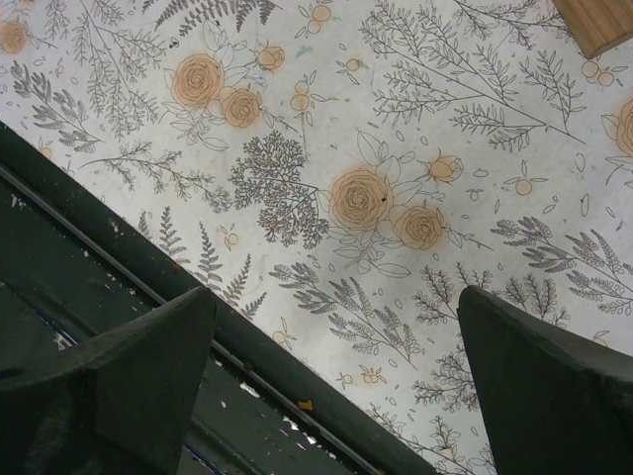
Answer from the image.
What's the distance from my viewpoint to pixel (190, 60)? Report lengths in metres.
Depth: 0.311 m.
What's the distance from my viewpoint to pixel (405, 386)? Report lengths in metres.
Depth: 0.259 m.
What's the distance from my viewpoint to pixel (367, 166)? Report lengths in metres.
Depth: 0.272 m.
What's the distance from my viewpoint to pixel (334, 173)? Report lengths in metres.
Depth: 0.278 m.
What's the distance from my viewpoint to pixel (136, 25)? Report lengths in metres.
Depth: 0.326 m.
